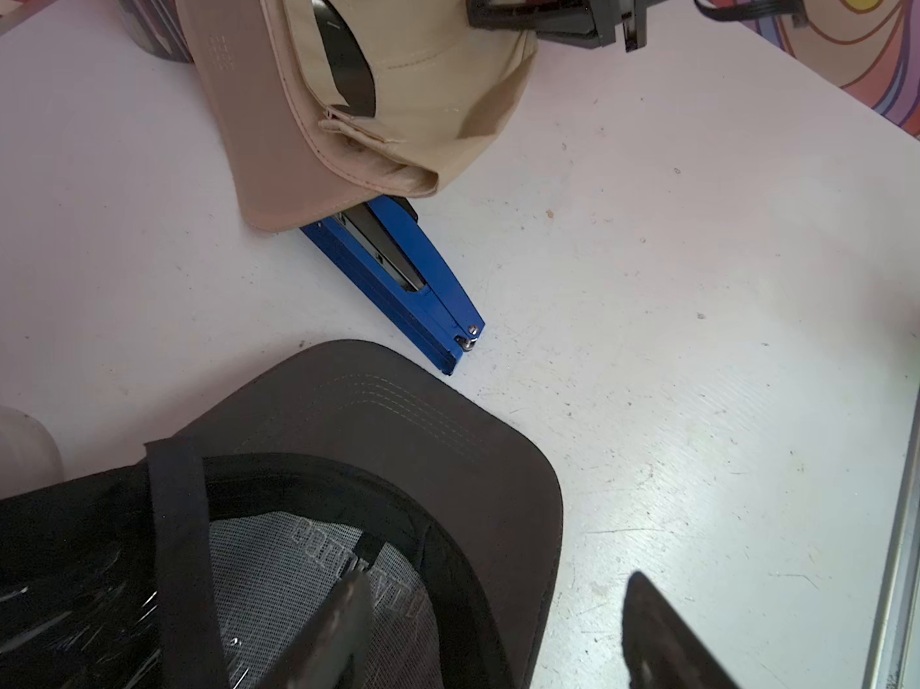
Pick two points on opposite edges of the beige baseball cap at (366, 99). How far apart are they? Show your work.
Real size ≈ 20.2 cm
Edge pixels: (208, 99), (518, 99)
Apparent size = 518 − 208 = 310 px
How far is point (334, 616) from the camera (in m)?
0.079
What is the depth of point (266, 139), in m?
0.272
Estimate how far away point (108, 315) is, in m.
0.263
